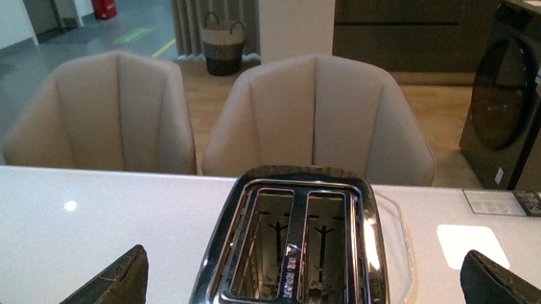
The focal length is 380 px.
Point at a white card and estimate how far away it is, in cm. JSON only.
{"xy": [472, 243], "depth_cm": 60.5}
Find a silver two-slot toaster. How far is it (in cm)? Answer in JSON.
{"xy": [291, 287], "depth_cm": 29.6}
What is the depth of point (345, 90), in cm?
87.0
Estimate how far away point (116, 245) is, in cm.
60.7
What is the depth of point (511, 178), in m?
1.777
